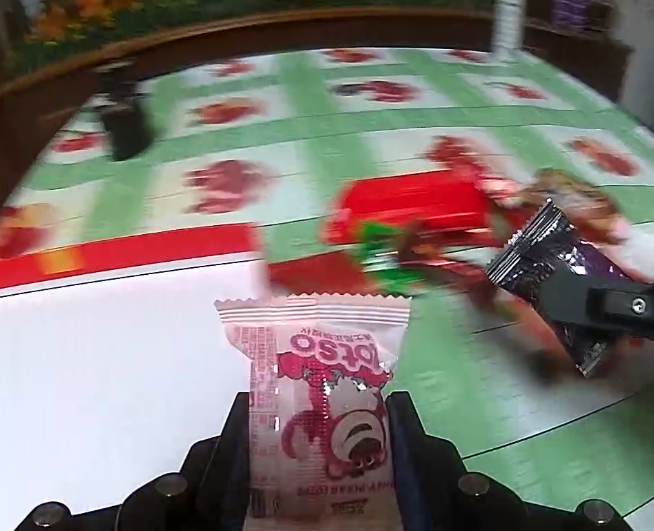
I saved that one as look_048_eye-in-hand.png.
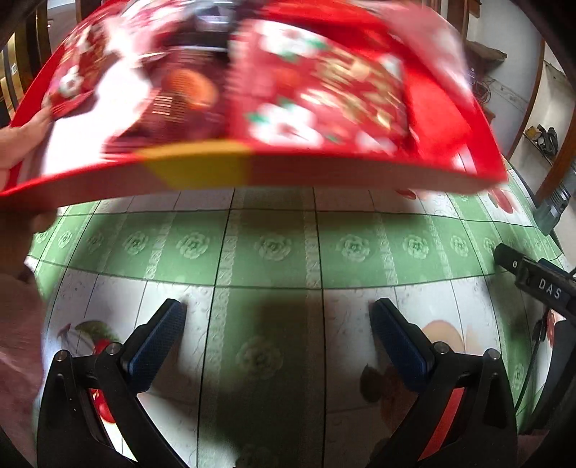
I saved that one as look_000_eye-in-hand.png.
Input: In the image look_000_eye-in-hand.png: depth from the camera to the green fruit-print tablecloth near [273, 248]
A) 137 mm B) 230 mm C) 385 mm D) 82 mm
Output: A)
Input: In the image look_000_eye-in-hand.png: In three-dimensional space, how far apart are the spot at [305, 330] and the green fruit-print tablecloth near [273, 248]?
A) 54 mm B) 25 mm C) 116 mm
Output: A)
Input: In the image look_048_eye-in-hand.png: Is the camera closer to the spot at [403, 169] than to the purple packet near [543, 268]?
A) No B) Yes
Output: A)
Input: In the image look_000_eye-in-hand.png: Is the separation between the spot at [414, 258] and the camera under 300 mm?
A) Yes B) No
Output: A)
